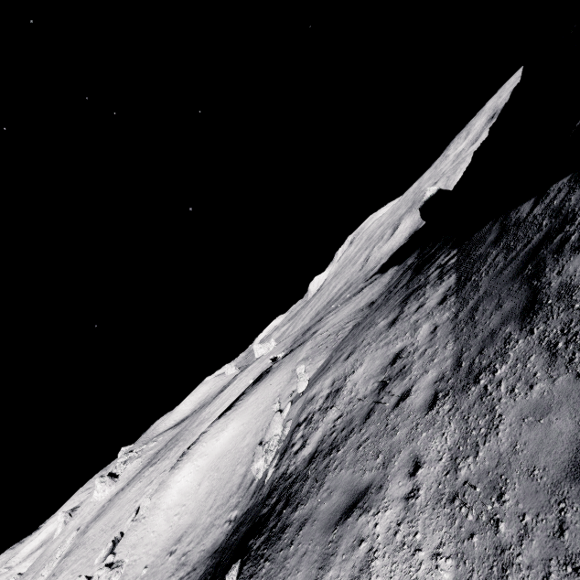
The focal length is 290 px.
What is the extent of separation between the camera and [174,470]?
1837 cm

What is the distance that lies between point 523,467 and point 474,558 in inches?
42.1

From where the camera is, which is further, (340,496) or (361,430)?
(361,430)

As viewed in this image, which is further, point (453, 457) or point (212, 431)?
point (212, 431)

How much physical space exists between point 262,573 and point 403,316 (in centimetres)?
774

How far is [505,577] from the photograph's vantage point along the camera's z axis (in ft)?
8.73

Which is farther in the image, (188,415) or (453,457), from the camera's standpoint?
(188,415)

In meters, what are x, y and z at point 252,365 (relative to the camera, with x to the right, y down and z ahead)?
(-4.79, 9.88, 37.87)

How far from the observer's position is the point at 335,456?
6902 mm

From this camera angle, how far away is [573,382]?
3.26 m

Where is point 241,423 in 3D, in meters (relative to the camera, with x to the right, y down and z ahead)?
(-2.77, 7.73, 16.86)

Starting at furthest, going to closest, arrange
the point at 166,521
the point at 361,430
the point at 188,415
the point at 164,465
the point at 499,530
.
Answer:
the point at 188,415
the point at 164,465
the point at 166,521
the point at 361,430
the point at 499,530

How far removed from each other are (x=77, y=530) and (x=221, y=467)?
43068mm

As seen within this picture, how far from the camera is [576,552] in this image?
2344 millimetres

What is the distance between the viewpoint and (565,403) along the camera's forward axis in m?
3.18

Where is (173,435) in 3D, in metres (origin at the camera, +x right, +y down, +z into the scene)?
(-19.32, 24.31, 48.34)

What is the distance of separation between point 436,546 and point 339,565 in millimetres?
1609

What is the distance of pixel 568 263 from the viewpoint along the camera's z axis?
4585 millimetres

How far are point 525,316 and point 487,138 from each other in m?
31.5

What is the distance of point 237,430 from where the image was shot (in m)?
16.5

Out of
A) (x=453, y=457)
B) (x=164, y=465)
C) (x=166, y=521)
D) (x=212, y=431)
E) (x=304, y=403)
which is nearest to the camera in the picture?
(x=453, y=457)

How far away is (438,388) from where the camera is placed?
220 inches

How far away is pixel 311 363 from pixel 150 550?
39.2ft
